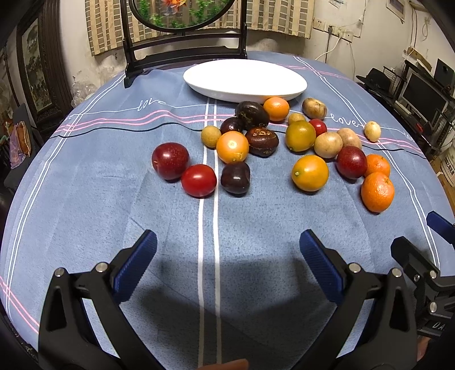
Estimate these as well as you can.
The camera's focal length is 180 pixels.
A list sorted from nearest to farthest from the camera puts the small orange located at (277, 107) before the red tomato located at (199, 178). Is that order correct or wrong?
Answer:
wrong
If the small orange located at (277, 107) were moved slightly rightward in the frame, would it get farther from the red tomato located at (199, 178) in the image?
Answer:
yes
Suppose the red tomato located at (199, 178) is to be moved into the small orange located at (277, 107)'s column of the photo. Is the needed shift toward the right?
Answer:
yes
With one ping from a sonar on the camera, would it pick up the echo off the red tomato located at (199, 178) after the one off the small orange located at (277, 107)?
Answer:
no
